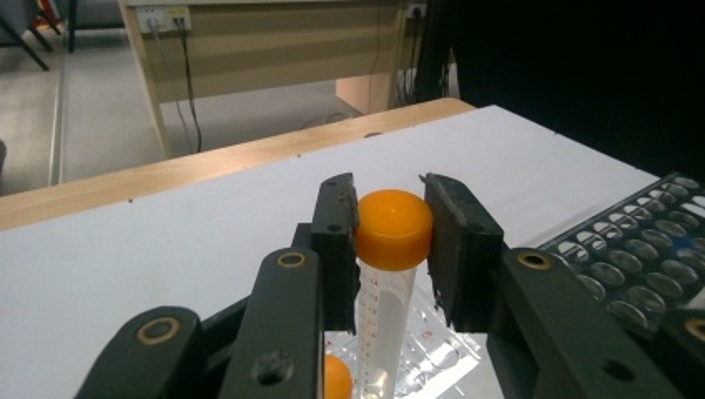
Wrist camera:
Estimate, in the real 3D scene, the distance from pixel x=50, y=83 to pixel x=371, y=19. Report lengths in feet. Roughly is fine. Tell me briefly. The distance is about 8 ft.
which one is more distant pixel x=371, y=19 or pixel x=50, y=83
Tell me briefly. That would be pixel x=50, y=83.
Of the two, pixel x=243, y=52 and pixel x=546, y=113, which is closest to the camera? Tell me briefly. That's pixel x=546, y=113.
